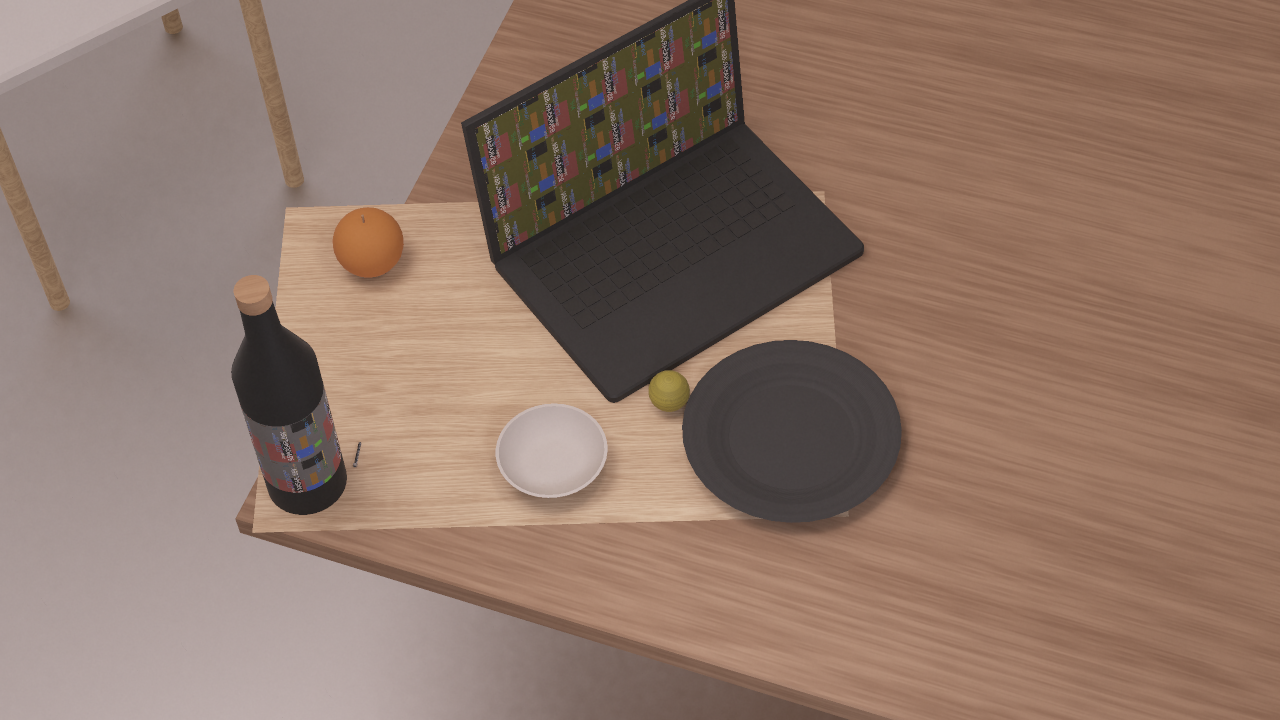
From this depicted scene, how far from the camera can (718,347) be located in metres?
2.200

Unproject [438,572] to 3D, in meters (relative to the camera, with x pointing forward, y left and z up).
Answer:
(2.064, 0.185, -0.196)

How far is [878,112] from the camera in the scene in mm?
2370

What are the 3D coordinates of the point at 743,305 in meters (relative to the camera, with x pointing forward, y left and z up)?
(2.214, -0.102, 0.054)

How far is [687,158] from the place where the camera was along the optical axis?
2326mm

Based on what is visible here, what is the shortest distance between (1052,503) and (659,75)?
1.872 feet

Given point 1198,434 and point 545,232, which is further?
point 545,232

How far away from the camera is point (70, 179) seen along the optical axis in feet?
10.802

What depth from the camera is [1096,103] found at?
93.17 inches

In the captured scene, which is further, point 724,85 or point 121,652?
point 121,652

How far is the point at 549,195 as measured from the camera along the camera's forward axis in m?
2.240

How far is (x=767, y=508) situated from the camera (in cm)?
207.4

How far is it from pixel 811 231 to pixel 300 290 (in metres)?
0.518

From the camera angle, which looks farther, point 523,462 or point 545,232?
point 545,232

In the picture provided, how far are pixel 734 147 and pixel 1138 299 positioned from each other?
1.447ft

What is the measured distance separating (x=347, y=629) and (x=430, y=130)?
0.836m

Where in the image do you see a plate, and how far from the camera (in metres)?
[791, 431], 2.135 metres

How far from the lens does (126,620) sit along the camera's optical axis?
9.389 feet

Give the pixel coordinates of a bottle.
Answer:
[285, 407]
